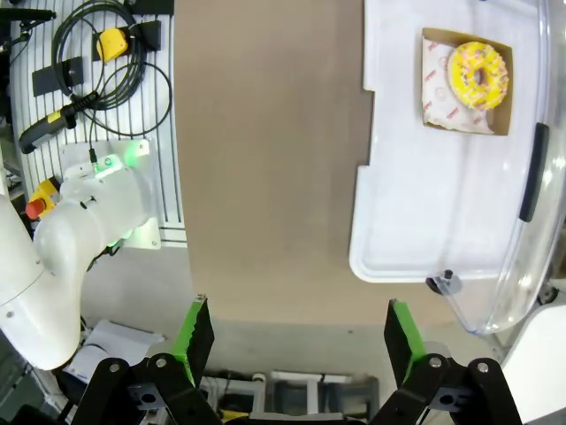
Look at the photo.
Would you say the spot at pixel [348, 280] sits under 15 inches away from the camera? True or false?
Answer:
False
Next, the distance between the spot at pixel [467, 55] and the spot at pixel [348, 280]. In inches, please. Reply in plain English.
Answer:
My estimate is 15.2 inches.
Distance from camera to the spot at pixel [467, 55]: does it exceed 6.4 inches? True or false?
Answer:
True
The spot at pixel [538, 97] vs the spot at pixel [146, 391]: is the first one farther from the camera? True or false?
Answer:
True
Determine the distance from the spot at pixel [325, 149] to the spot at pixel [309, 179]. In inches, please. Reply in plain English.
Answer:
Approximately 1.9 inches.
